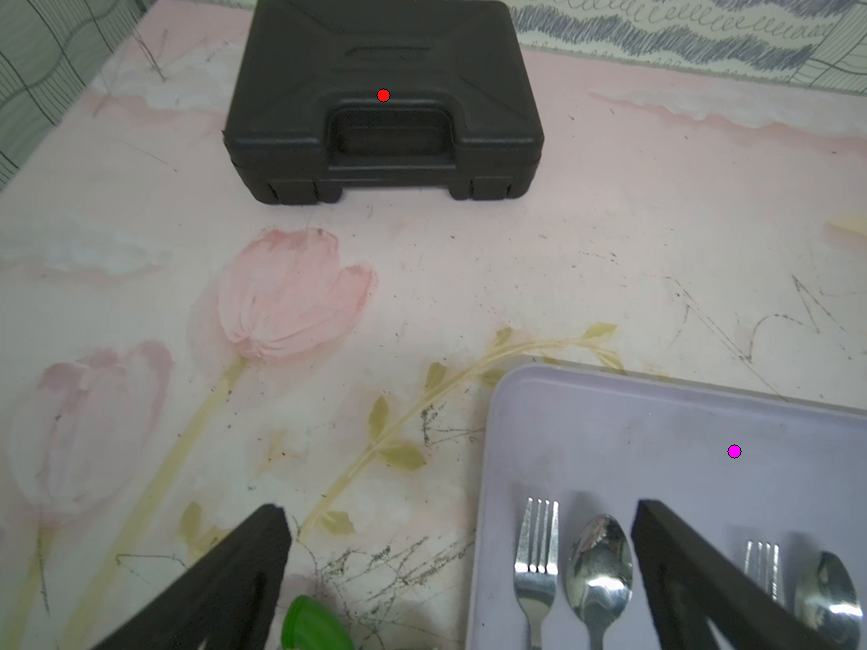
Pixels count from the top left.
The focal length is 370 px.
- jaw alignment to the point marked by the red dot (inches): left: 2 / up: 4
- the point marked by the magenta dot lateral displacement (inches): right: 7
